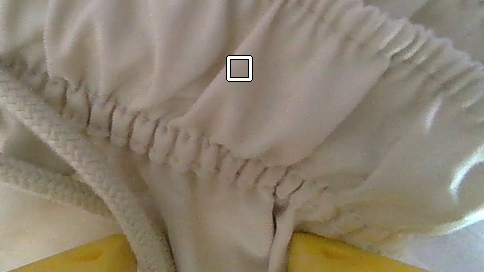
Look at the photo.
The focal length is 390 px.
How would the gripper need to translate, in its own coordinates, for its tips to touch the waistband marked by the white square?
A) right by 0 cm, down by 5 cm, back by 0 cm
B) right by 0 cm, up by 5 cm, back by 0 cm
B
